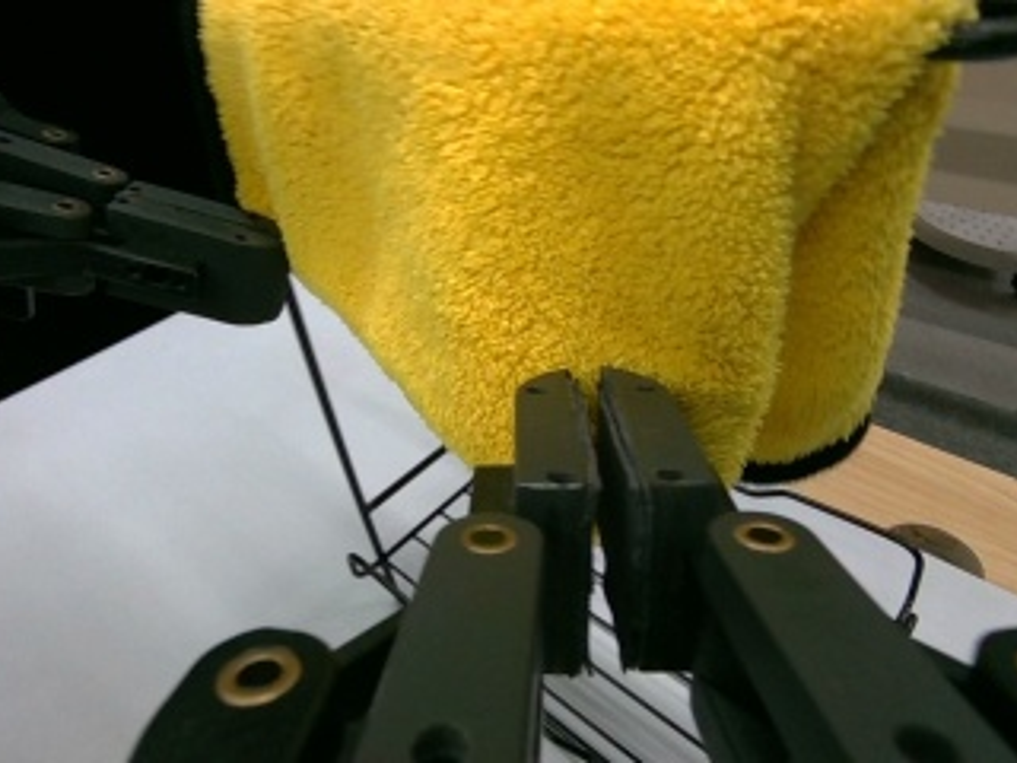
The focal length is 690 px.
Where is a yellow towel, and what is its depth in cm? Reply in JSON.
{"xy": [580, 185], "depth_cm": 11.9}
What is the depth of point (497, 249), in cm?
12.8
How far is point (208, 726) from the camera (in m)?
0.049
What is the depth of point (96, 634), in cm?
34.1
